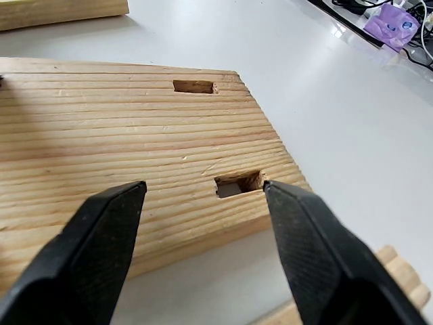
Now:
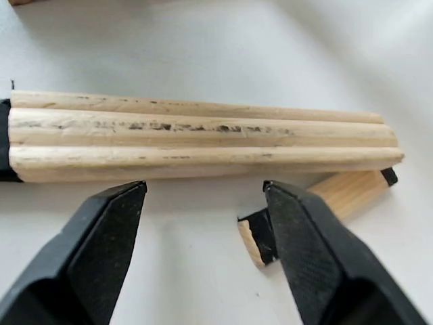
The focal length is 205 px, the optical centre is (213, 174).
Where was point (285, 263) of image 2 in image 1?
on the gripper
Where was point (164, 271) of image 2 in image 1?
out of view
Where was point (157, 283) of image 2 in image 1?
out of view
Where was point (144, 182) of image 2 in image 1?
on the gripper
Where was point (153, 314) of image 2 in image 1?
out of view
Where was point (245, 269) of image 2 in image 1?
out of view
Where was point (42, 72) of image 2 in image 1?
out of view
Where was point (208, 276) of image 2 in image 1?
out of view
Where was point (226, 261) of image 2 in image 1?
out of view
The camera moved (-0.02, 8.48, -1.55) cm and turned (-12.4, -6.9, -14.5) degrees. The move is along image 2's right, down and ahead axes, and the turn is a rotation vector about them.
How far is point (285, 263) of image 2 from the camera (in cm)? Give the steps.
Match in image 1: it moves with the camera, so can't triangulate
Depth by eye ≈ 7.9 cm
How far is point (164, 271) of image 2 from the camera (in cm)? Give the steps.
Match in image 1: out of view, so can't triangulate
Depth by eye ≈ 10.1 cm
